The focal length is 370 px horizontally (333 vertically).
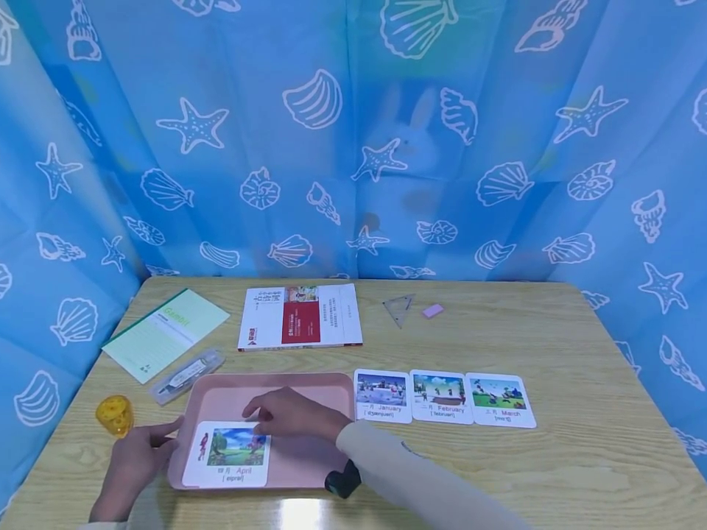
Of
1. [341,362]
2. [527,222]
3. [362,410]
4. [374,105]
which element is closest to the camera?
[374,105]

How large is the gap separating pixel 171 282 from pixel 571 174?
2.788 feet

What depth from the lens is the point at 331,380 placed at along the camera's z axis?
25.42 inches

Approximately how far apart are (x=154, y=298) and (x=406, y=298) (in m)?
0.56

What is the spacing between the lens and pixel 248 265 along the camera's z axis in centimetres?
80.6

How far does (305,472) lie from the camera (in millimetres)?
535

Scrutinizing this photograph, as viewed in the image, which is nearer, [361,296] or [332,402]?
[332,402]

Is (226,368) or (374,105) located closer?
(374,105)

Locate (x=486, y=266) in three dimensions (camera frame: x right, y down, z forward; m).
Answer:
(0.291, 0.003, 0.822)

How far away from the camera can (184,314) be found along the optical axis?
74.5cm

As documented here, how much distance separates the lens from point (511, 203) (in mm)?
701

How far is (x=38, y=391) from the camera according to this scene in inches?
21.39

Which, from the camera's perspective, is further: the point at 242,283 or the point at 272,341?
the point at 242,283

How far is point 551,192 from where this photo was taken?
70.1 cm

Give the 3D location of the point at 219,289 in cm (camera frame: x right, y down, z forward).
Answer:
(-30.3, 6.0, 80.6)

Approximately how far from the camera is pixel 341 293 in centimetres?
79.9

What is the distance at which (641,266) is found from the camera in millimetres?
736

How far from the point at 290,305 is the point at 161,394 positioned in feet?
0.96

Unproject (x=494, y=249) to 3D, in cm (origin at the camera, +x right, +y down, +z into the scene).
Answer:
(29.6, -3.6, 78.8)

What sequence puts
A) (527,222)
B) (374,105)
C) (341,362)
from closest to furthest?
(374,105), (341,362), (527,222)

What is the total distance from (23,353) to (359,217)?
0.61 m

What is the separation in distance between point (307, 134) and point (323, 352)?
433 mm

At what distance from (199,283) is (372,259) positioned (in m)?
0.40
